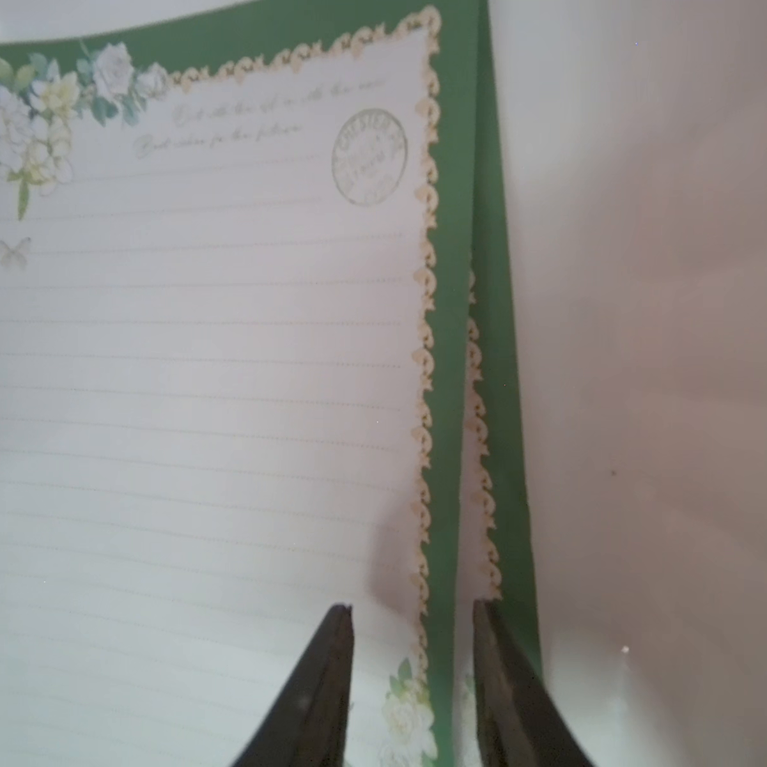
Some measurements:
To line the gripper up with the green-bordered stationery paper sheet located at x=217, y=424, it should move six centimetres left and two centimetres up.
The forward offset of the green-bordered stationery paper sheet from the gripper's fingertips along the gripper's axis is four centimetres.
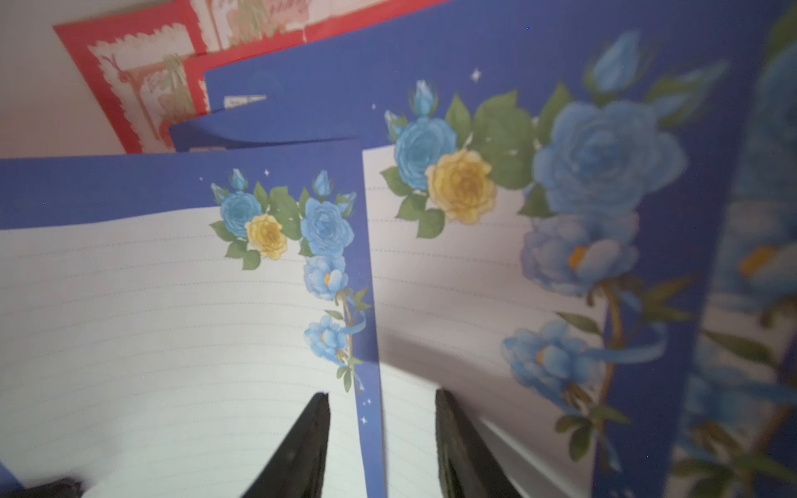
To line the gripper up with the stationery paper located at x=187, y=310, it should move nine centimetres left and one centimetre up.
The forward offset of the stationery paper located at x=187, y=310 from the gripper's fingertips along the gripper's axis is four centimetres.
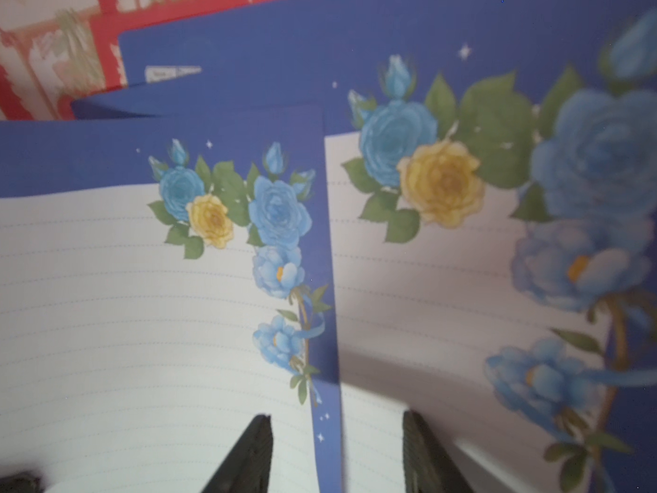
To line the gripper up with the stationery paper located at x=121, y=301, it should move nine centimetres left and one centimetre up.
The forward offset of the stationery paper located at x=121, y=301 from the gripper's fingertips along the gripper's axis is four centimetres.
